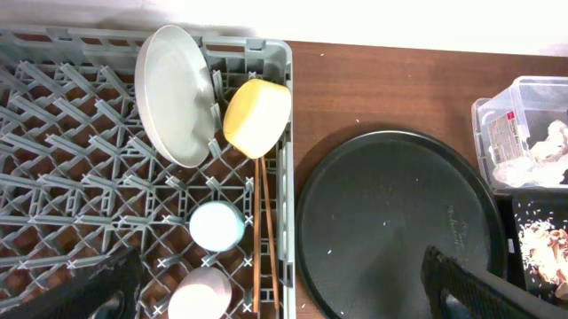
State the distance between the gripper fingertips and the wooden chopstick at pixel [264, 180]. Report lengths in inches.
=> 14.9 in
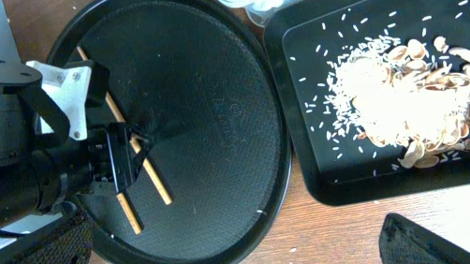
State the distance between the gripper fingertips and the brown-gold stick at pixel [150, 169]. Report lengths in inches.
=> 12.5 in
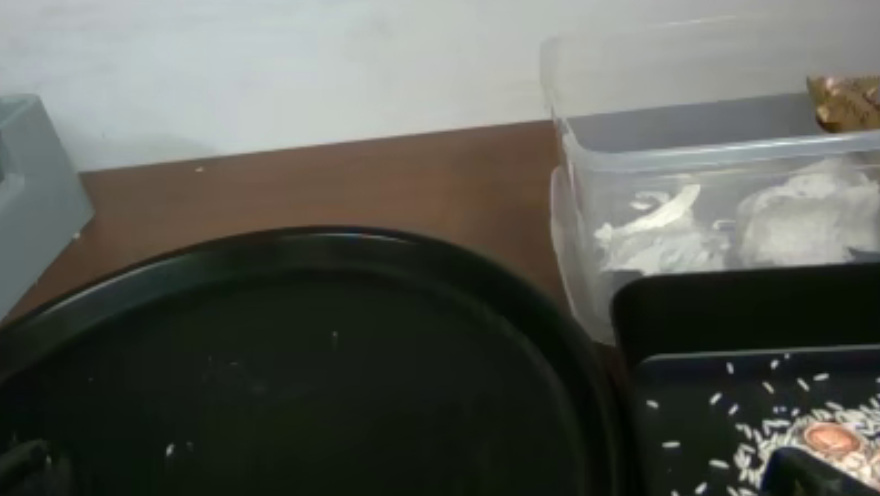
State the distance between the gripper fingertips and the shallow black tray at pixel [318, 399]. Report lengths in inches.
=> 10.6 in
